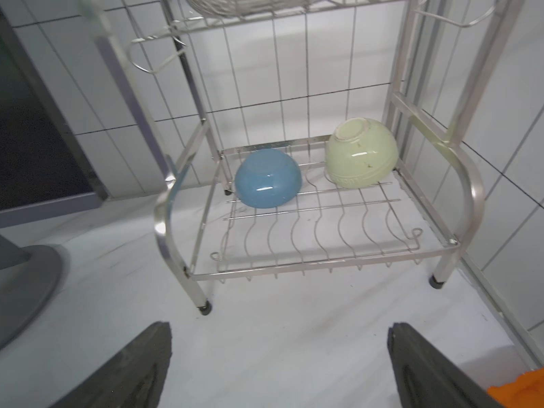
How far away from the viewer does the point at (x=500, y=303) sit?
Approximately 28.9 centimeters.
Let me know the depth of the point at (x=297, y=321).
Approximately 29.0 centimeters.
What's the depth of the point at (x=254, y=66) in this frame?
Approximately 39.9 centimeters.
Verify: the point at (x=70, y=41) has smaller depth from the camera than the point at (x=262, y=381). Reply YES or NO.
NO.
How much distance separates the camera from the point at (x=271, y=51)?
Approximately 38.5 centimeters.
In the actual world, the point at (x=262, y=381) is how far from the point at (x=25, y=330)?
Approximately 35.5 centimeters.
The point at (x=25, y=330) — depth?
Approximately 34.2 centimeters.
What's the straight distance from the point at (x=254, y=66) over to the point at (x=70, y=41)?
Approximately 28.9 centimeters.
